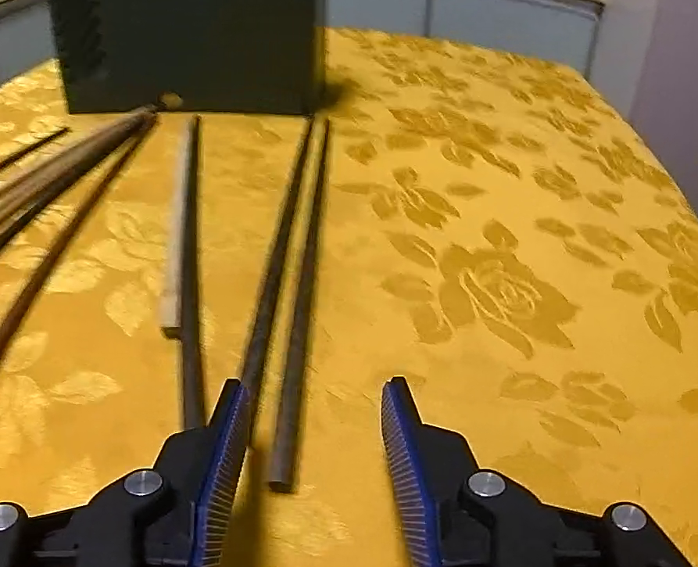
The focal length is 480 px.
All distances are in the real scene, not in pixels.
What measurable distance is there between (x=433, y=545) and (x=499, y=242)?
0.577 feet

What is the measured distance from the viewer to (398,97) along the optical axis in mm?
362

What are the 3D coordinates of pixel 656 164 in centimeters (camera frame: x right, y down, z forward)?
(24.8, -9.3, 32.0)

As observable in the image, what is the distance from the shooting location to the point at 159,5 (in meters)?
0.27

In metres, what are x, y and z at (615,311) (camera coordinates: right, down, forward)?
(0.119, 0.013, 0.191)

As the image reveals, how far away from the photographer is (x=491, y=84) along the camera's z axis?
416 mm

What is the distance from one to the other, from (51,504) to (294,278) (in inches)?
4.89

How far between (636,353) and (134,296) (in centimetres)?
20.6

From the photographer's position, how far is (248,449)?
136mm

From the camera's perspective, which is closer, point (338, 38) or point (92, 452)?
point (92, 452)

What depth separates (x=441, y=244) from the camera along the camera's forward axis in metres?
0.22

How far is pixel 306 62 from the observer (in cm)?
29.6

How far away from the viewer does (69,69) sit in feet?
0.99

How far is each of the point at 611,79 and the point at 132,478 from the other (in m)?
1.02

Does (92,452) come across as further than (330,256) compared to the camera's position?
No

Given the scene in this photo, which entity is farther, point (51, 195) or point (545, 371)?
point (51, 195)

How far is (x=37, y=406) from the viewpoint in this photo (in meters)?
0.14

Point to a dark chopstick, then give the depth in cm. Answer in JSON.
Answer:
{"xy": [300, 304], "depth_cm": 17.9}
